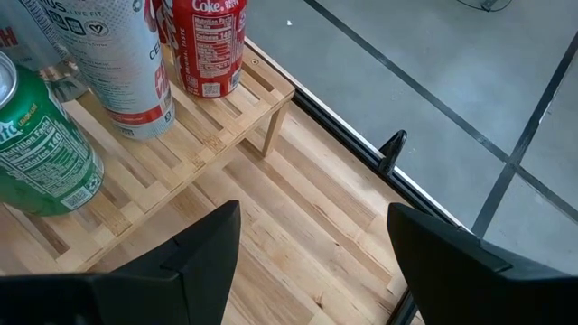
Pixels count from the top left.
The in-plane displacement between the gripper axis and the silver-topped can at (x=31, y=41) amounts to 20.1 cm to the left and 6.4 cm up.
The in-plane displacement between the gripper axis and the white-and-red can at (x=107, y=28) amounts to 11.6 cm to the left and 6.9 cm up.
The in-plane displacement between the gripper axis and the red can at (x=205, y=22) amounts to 7.7 cm to the left and 7.8 cm up.
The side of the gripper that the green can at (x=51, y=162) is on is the left.
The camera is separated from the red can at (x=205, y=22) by 21.6 cm.
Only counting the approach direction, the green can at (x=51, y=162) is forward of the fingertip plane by 7.1 cm.
